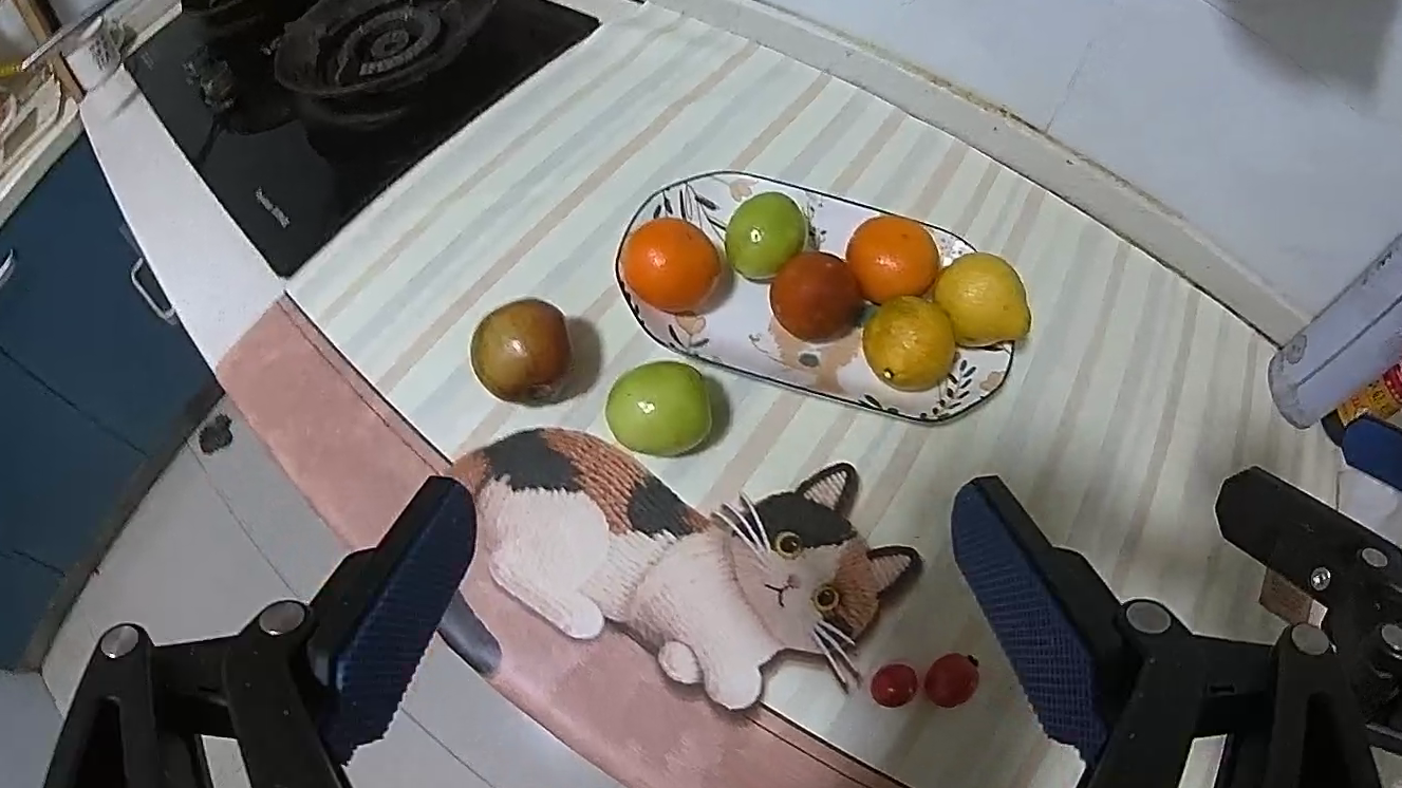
Suppose the left side of the image were blacked out. Would the part of the oval patterned plate @ (960, 404) be hidden?
no
For a grab at the centre of this view, which way should the robot correct to get the oval patterned plate @ (960, 404), left or right?
right
